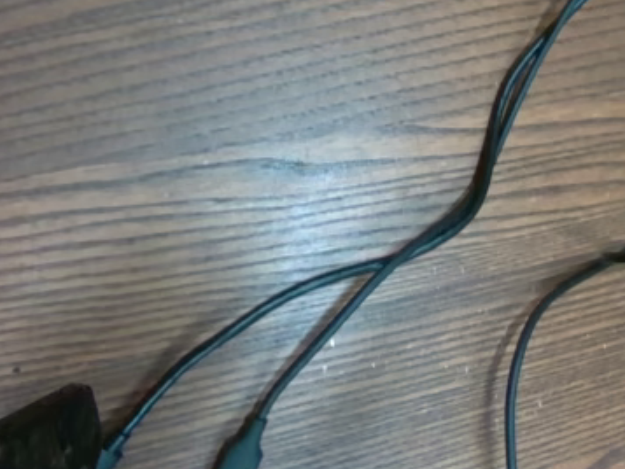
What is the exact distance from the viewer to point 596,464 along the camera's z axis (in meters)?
0.24

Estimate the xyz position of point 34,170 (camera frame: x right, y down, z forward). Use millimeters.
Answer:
(-101, -24, 222)

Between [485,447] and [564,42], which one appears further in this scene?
[564,42]

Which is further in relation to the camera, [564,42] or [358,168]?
[564,42]

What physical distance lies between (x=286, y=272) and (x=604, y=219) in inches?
6.01

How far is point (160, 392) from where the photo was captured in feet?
0.71

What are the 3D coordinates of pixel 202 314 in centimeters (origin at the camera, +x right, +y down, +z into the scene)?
(-4.1, 3.0, 22.5)

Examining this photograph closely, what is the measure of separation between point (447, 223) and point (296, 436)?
0.351 ft

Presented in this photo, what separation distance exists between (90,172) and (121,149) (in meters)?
0.01

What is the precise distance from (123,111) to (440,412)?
175 mm

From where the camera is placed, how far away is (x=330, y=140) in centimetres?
23.9

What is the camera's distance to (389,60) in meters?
0.25

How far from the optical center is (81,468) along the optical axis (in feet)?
0.32

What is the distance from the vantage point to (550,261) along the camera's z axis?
0.25 metres

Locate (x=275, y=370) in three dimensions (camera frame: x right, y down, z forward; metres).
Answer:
(-0.014, 0.053, 0.228)

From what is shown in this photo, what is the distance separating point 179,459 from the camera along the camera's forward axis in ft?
0.72

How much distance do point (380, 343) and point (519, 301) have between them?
2.61 inches

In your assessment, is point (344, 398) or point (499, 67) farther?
point (499, 67)

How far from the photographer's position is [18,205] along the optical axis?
0.722ft

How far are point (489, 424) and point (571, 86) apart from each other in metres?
0.16

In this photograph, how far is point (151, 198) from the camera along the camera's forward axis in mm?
227
